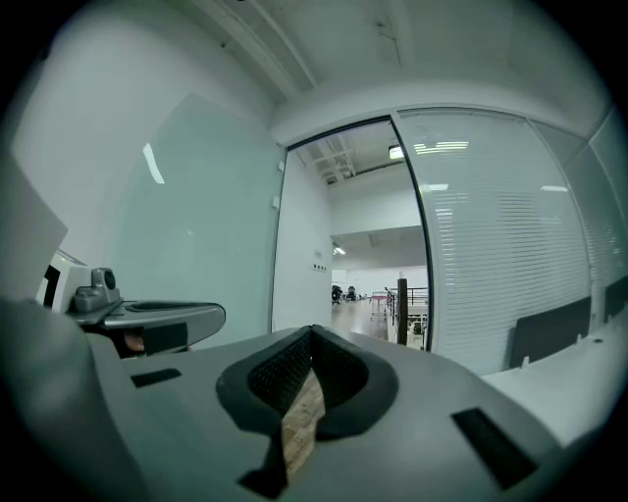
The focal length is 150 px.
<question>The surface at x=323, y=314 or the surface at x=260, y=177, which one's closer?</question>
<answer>The surface at x=260, y=177.</answer>
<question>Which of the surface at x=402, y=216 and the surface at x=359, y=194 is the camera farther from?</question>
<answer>The surface at x=359, y=194.</answer>
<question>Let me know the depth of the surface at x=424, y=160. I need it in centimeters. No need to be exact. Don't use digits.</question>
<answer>Sixty-four centimetres.</answer>
